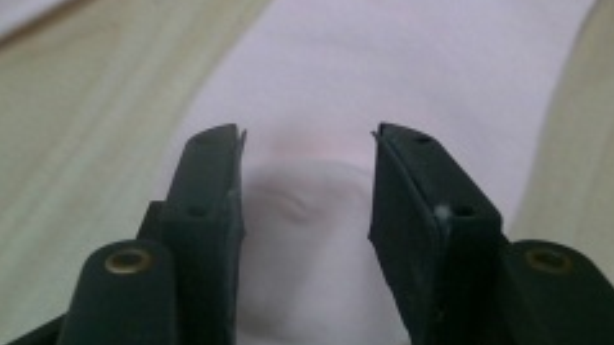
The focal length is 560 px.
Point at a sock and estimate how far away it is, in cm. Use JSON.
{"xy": [414, 29], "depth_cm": 16.1}
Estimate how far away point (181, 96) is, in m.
0.148
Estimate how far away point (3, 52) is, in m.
0.150
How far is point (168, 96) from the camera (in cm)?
14.8
